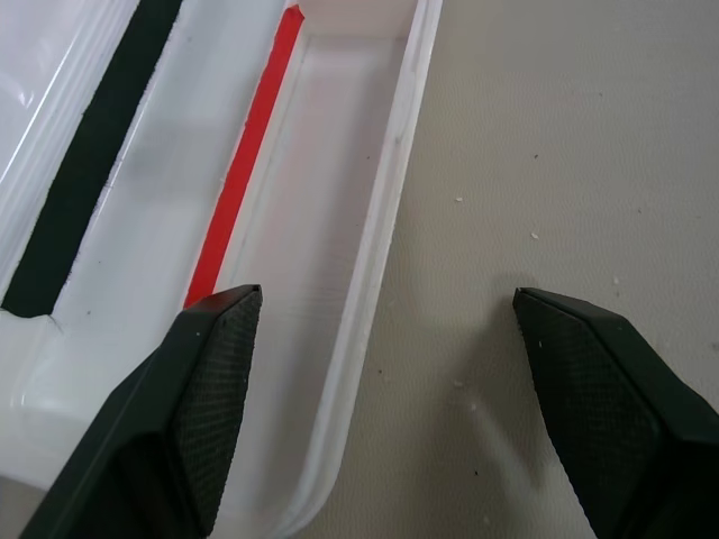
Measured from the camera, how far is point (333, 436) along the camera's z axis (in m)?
0.096

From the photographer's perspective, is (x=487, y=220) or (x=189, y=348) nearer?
(x=189, y=348)

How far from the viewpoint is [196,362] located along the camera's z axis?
0.212ft

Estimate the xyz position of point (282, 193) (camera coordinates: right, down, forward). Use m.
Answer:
(-0.022, -0.022, 0.124)

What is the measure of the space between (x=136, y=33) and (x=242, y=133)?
61 mm

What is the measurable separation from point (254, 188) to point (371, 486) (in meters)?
0.082

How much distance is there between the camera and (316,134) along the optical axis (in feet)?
0.425

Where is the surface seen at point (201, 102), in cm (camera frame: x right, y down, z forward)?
(-4.9, -5.3, 13.8)

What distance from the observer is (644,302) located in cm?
9.9

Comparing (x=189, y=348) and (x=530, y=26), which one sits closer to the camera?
(x=189, y=348)

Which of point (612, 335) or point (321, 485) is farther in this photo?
point (321, 485)

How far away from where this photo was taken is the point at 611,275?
4.04 inches

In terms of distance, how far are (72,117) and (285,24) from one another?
71 mm

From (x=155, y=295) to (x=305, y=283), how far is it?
1.66 inches

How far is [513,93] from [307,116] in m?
0.059

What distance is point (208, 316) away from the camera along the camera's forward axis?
0.075 meters

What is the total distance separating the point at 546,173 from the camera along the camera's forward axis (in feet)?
0.372

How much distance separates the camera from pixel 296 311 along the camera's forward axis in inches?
4.42

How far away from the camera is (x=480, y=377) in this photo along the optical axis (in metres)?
0.101

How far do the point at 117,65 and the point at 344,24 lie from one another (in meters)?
0.075

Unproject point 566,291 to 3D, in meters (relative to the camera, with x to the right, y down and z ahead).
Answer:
(0.049, 0.005, 0.104)

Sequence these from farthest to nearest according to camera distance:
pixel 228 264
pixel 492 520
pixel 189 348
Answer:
1. pixel 228 264
2. pixel 492 520
3. pixel 189 348

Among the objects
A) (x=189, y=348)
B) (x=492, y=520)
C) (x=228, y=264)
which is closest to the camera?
(x=189, y=348)
